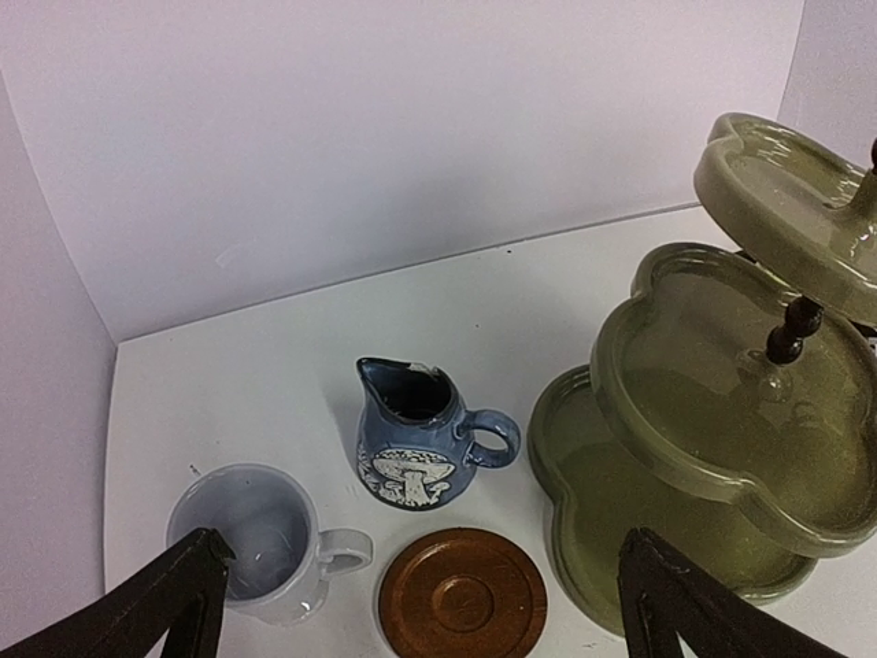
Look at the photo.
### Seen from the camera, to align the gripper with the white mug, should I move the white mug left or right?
Right.

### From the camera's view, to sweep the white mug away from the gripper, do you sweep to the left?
Yes.

